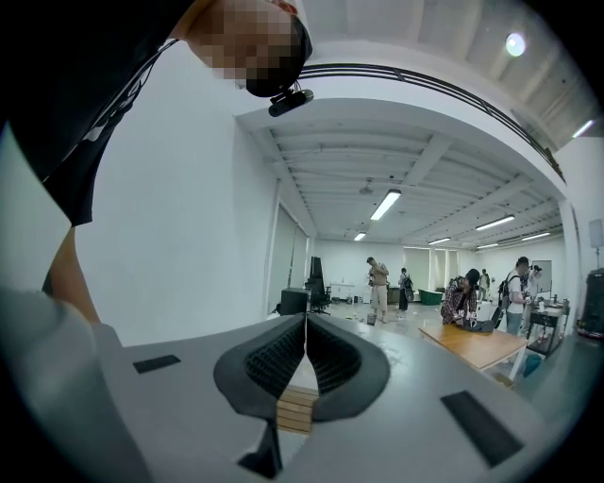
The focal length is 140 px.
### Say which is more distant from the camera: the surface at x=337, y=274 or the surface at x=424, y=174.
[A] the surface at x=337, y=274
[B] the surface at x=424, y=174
A

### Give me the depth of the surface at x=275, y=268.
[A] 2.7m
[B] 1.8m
A

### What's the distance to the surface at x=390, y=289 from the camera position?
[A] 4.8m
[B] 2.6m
A

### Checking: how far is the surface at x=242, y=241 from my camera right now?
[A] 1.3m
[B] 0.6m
A

